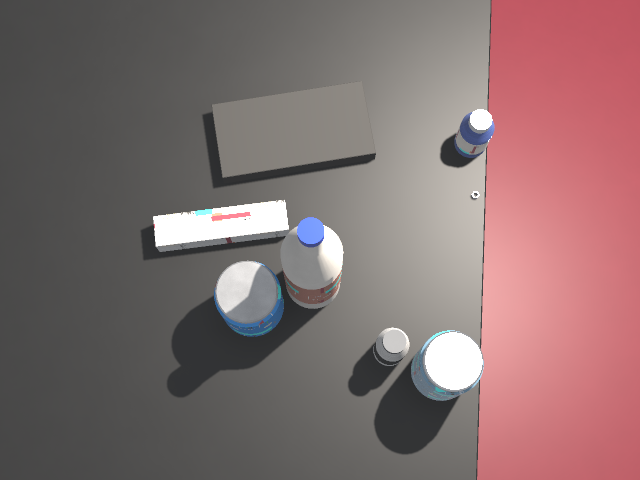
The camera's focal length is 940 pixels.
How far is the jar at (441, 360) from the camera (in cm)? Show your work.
Real size ≈ 7.8 cm
Edge pixels: (424, 344), (470, 389)
Size in pixels = √((470 - 424)² + (389 - 344)²) = 64 px
Distance = focal length · real size / size in pixels = 940 · 7.8 / 64 = 114.6 cm
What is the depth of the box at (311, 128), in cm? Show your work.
Real size ≈ 21.8 cm
Edge pixels: (217, 144), (369, 119)
Size in pixels = √((369 - 217)² + (144 - 119)²) = 154 px
Distance = focal length · real size / size in pixels = 940 · 21.8 / 154 = 133.1 cm
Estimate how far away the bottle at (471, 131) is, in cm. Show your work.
Real size ≈ 4.4 cm
Edge pixels: (460, 126), (489, 140)
Size in pixels = √((489 - 460)² + (140 - 126)²) = 32 px
Distance = focal length · real size / size in pixels = 940 · 4.4 / 32 = 129.2 cm
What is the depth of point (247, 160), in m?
1.328
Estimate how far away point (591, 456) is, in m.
2.063
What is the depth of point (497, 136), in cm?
223.1
